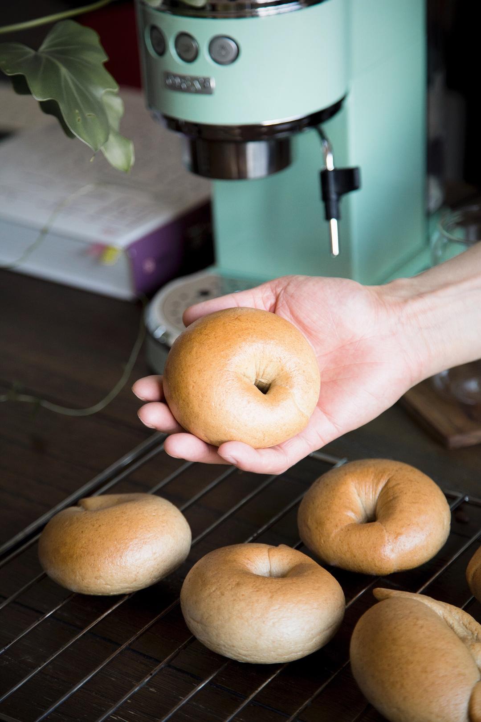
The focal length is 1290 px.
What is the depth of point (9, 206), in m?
1.369
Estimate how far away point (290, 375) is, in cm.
88.3
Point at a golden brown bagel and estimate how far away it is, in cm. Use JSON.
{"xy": [261, 603], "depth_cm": 82.5}
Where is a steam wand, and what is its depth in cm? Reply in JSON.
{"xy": [335, 188], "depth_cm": 104.9}
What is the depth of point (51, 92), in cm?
92.7
